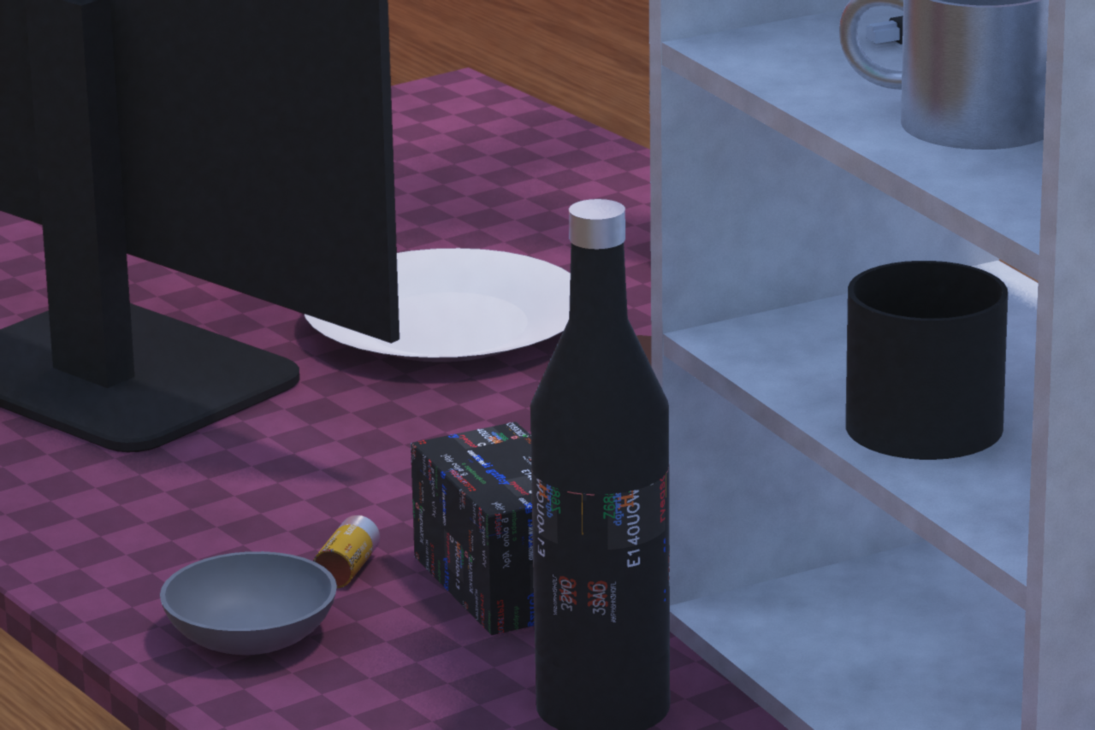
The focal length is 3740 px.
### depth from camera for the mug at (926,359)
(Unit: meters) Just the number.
1.95

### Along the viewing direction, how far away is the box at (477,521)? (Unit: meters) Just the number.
2.19

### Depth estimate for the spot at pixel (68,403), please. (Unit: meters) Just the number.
2.50

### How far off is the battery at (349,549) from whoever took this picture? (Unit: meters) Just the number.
2.26

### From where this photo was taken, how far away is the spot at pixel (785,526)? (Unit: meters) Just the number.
2.22

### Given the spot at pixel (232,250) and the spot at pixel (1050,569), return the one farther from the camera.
spot at pixel (232,250)

